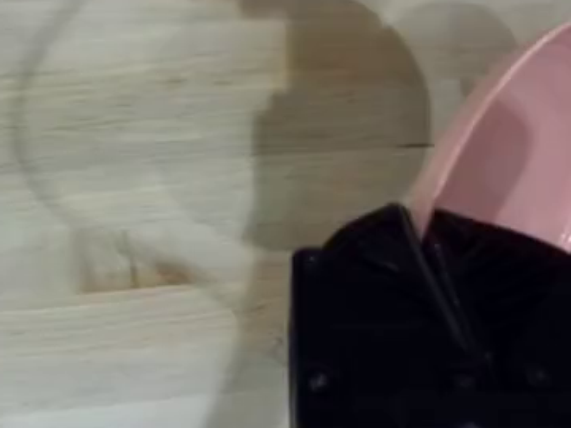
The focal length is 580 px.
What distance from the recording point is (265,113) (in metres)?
0.403

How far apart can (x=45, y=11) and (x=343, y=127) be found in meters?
0.215

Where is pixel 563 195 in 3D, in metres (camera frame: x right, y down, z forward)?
(0.118, -0.008, 0.247)

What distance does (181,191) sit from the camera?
410mm

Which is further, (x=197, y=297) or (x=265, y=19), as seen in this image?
(x=197, y=297)

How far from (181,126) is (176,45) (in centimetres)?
5.5

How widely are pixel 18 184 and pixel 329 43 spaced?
0.236 m

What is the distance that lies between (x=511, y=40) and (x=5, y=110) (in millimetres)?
355

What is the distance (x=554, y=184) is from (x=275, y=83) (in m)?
0.211

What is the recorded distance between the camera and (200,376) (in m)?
0.448

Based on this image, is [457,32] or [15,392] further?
[15,392]

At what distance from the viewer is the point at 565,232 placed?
25.2cm

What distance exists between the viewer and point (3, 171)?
39.4cm

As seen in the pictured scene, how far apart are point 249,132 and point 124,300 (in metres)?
0.154

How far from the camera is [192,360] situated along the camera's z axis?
444 mm

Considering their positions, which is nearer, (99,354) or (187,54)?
(187,54)

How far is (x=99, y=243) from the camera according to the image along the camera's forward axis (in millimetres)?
413

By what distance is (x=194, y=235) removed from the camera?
0.420m

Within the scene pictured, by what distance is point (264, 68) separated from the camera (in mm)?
396

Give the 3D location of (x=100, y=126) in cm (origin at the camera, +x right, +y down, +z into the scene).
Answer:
(-12.7, -6.1, 39.3)

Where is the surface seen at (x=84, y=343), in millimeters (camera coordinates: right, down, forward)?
(-149, 96, 431)
